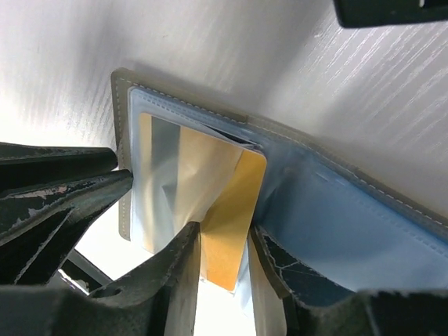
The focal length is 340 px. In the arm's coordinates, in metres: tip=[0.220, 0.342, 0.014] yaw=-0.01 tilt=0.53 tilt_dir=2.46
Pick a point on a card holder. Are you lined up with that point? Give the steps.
Card holder: at (374, 240)
Spot straight below the gripper: (223, 227)
Offset right in the picture ≈ 0.059 m
Offset up in the picture ≈ 0.017 m, ignoring height (the point only appears below the landing spot because of the viewpoint)
Picture right, in the arm's axes = (cos(yaw), sin(yaw)) = (cos(-0.01), sin(-0.01)) = (1.000, -0.010)
Picture up, in the arm's axes = (-sin(yaw), cos(yaw)) = (0.010, 1.000)
Move = offset right · picture right + offset up · picture up = 0.059 · (1.000, -0.010) + 0.017 · (0.010, 1.000) = (0.059, 0.016) m
New position = tip + move = (0.220, 0.342) + (0.059, 0.016) = (0.279, 0.358) m
Distance to move = √(0.059² + 0.016²) = 0.061 m
Lined up (within 0.02 m)? 0.061 ≥ 0.02, so no
